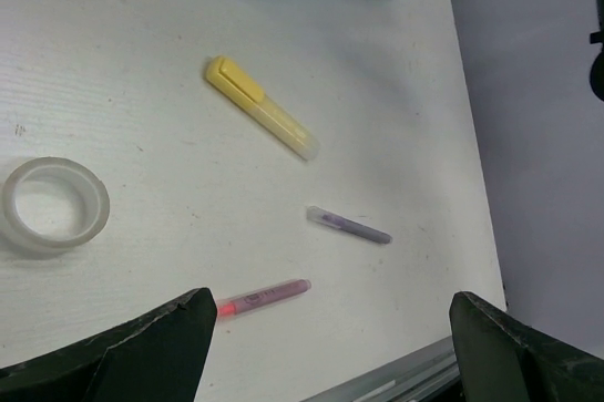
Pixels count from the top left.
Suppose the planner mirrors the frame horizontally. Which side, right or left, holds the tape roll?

right

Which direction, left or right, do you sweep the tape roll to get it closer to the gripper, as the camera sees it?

right

